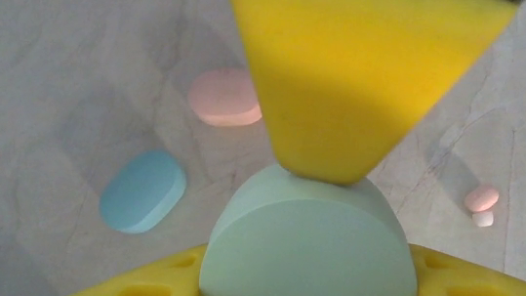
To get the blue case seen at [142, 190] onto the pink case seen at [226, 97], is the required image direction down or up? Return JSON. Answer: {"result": "up"}
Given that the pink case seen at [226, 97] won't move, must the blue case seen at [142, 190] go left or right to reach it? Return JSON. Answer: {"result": "right"}
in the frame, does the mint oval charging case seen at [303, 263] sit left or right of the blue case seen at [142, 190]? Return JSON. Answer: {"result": "right"}
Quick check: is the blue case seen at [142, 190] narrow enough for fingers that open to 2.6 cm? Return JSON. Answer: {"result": false}
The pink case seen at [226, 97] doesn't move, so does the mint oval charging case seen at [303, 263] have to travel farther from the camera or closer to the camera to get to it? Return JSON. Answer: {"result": "farther"}
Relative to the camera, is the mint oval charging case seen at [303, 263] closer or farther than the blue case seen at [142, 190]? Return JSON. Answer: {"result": "closer"}
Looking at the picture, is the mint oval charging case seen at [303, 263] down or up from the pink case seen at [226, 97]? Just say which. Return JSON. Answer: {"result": "down"}
